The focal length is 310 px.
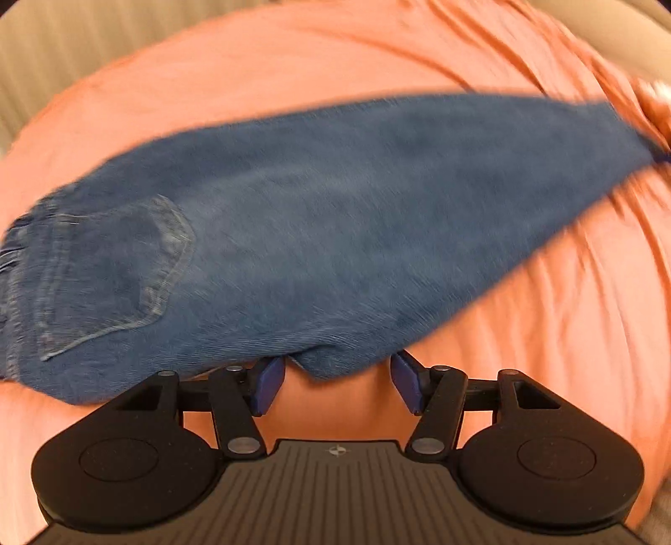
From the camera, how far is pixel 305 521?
0.043 metres

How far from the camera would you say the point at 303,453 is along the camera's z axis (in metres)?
0.062

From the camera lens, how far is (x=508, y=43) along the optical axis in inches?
16.78

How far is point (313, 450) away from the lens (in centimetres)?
6.3

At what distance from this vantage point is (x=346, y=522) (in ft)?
0.142

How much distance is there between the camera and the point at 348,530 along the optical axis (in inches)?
1.64

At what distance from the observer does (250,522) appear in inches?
1.64

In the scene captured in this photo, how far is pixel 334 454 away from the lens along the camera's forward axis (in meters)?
0.062
